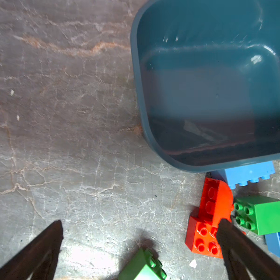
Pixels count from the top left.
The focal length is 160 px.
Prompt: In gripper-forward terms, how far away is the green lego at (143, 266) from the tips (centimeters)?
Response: 2.5

